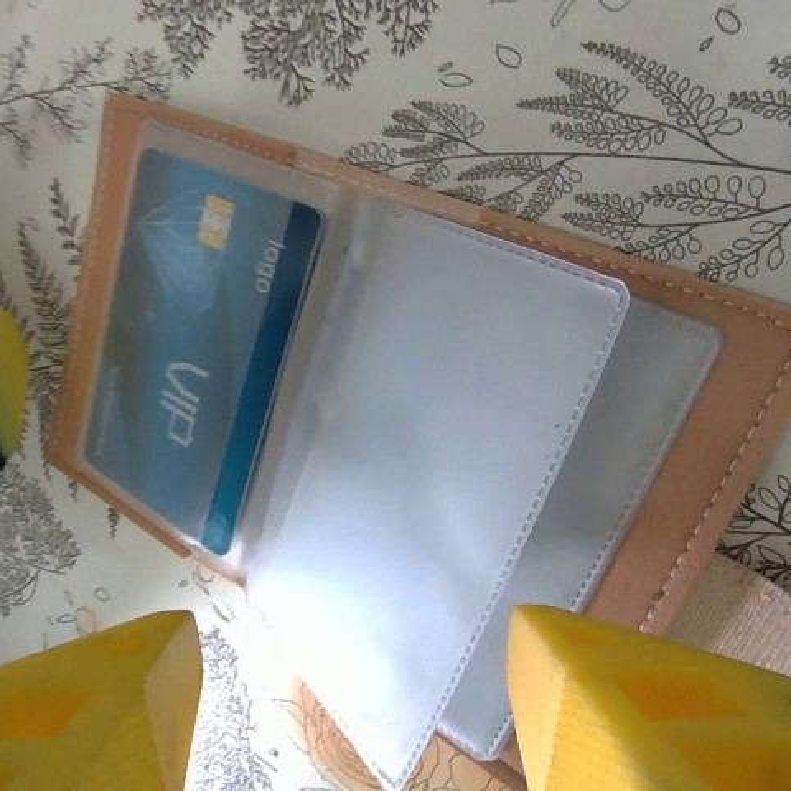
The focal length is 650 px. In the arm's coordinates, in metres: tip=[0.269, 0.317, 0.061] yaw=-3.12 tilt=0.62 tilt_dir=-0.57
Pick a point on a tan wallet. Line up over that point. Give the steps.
Tan wallet: pixel (767, 353)
Going straight down, the gripper lands at: (458, 551)
Offset right in the picture ≈ 0.052 m
Offset up in the picture ≈ 0.040 m
Picture right, in the arm's axes = (cos(yaw), sin(yaw)) = (cos(-3.12), sin(-3.12)) = (-1.000, -0.022)
Picture up, in the arm's axes = (-sin(yaw), cos(yaw)) = (0.022, -1.000)
Move = offset right × picture right + offset up × picture up = 0.052 × (-1.000, -0.022) + 0.040 × (0.022, -1.000) = (-0.051, -0.041) m
New position = tip + move = (0.269, 0.317) + (-0.051, -0.041) = (0.218, 0.276) m
Distance to move = √((-0.051)² + (-0.041)²) = 0.065 m
Lined up before moving (within 0.02 m)? 0.065 ≥ 0.02, so no
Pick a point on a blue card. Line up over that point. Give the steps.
Blue card: pixel (218, 251)
Going straight down, the gripper lands at: (458, 551)
Offset right in the picture ≈ -0.059 m
Offset up in the picture ≈ 0.064 m
Picture right, in the arm's axes = (cos(yaw), sin(yaw)) = (cos(-3.12), sin(-3.12)) = (-1.000, -0.022)
Picture up, in the arm's axes = (-sin(yaw), cos(yaw)) = (0.022, -1.000)
Move = offset right × picture right + offset up × picture up = -0.059 × (-1.000, -0.022) + 0.064 × (0.022, -1.000) = (0.060, -0.063) m
New position = tip + move = (0.269, 0.317) + (0.060, -0.063) = (0.329, 0.254) m
Distance to move = √(0.060² + (-0.063)²) = 0.087 m
Lined up before moving (within 0.02 m)? 0.087 ≥ 0.02, so no
